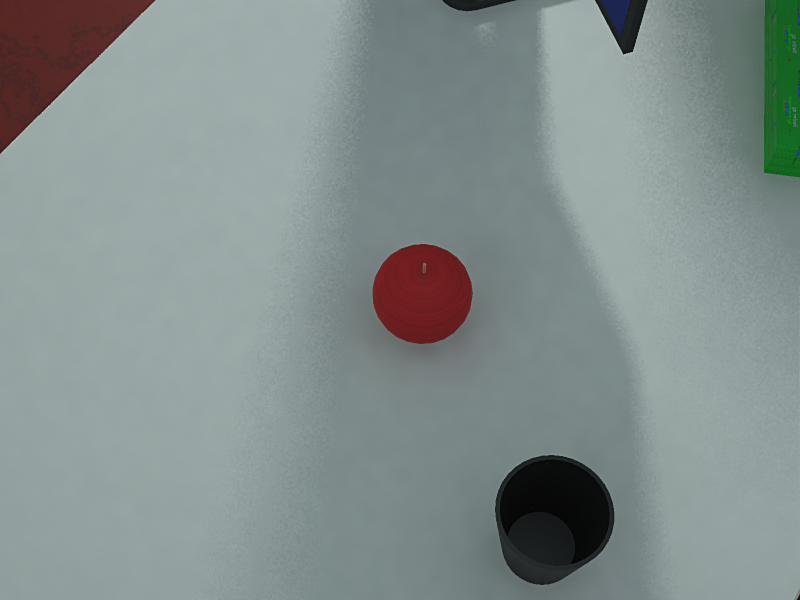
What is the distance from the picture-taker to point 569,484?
820 millimetres

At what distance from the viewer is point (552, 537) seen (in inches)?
33.55

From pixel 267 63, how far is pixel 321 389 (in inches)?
12.07

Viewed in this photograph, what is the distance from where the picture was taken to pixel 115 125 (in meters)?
1.012

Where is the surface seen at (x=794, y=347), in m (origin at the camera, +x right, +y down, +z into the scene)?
(0.299, 0.036, 0.928)

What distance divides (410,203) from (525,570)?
0.321 m

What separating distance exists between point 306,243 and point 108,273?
154 millimetres

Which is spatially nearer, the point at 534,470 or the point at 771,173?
the point at 534,470

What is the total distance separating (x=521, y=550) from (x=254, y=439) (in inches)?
8.11

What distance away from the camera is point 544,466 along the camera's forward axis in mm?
807

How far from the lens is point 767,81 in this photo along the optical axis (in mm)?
1032

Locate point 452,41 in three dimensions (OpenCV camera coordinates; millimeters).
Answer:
(45, -223, 1059)

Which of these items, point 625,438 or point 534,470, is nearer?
point 534,470

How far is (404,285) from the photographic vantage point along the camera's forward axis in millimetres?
873

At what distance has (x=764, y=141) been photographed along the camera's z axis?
1014mm

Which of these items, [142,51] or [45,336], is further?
[142,51]

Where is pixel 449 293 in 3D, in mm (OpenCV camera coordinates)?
(35, -5, 874)

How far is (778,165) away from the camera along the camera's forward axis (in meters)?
0.989

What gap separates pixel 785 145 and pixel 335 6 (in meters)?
0.400

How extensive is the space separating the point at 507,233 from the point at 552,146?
93 millimetres

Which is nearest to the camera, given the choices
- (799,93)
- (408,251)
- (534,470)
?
(534,470)

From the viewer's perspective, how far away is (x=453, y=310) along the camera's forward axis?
878 mm

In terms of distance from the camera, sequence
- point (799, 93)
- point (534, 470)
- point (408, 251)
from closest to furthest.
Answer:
1. point (534, 470)
2. point (408, 251)
3. point (799, 93)
